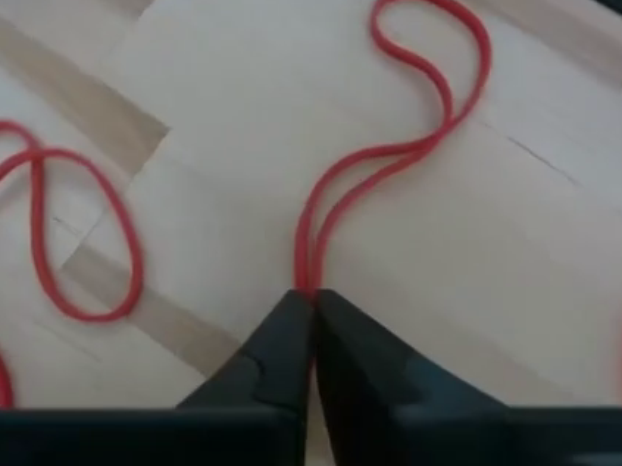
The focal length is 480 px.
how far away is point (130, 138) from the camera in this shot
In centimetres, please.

10.4 centimeters

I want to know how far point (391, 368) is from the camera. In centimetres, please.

7.0 centimeters

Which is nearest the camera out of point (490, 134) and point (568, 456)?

point (568, 456)

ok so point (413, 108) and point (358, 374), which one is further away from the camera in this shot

point (413, 108)

